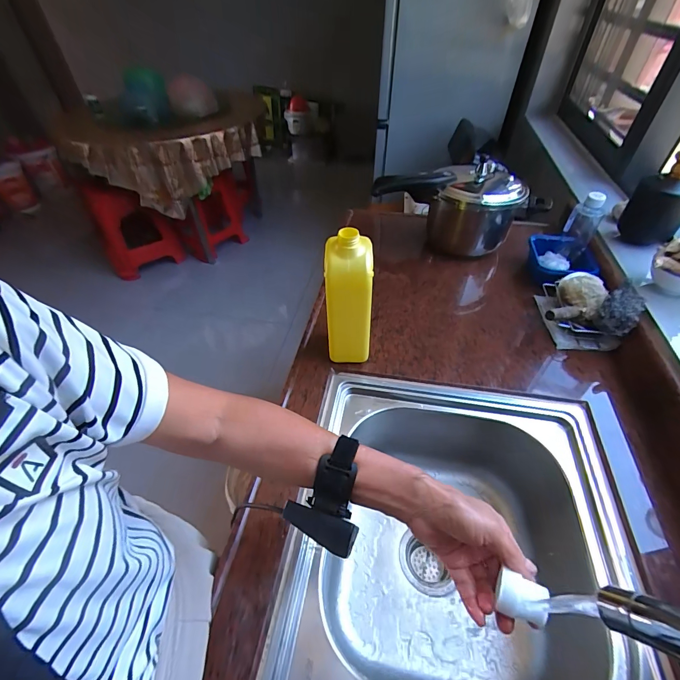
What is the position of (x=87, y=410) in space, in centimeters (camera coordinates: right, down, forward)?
(-15.6, 4.4, 21.7)

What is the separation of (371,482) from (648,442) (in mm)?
472

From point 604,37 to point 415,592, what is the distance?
164.2 centimetres

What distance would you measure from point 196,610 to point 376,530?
0.370 m

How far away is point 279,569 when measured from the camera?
42.9cm

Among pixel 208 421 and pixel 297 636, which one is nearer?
pixel 208 421

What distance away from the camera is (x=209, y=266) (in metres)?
2.643

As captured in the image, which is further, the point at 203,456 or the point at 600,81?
the point at 600,81

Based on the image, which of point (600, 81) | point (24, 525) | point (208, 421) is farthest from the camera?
point (600, 81)

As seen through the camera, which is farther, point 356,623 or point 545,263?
point 545,263

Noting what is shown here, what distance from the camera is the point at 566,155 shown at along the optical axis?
1.403 metres

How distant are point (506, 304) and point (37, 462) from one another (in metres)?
0.779

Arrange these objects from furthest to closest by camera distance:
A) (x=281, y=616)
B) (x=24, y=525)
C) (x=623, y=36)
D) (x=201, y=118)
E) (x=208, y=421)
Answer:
(x=201, y=118)
(x=623, y=36)
(x=281, y=616)
(x=208, y=421)
(x=24, y=525)

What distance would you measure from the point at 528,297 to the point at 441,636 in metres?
0.647

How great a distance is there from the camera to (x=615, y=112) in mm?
1206

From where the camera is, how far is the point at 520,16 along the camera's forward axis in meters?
1.094

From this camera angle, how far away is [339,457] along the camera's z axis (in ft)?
1.064

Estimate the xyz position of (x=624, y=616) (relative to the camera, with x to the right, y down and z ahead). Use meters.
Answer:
(0.155, 0.151, 0.191)

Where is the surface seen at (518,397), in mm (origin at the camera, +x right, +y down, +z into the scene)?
(302, 97, 596)

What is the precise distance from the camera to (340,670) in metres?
0.388

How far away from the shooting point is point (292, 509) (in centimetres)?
33.8

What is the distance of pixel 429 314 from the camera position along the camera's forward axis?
0.724 m

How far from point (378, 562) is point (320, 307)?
49.4 cm
